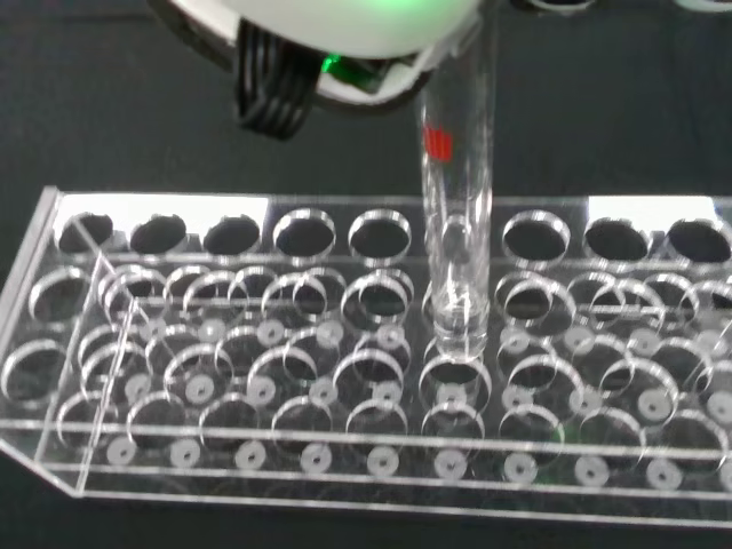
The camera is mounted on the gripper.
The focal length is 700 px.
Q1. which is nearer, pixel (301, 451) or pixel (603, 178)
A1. Pixel (301, 451).

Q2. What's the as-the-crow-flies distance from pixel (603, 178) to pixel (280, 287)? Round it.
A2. About 17 cm.

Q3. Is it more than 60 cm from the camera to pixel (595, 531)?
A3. No.

